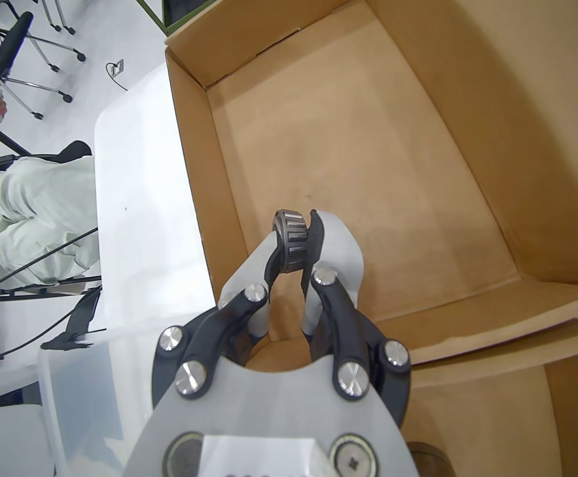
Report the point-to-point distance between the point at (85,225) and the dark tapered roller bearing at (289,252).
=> 55.3cm
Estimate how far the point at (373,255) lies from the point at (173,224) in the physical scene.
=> 22.3cm
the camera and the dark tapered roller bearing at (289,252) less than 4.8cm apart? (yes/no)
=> no
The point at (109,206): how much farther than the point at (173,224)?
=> 4.7cm
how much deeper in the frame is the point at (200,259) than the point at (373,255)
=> 6.6cm
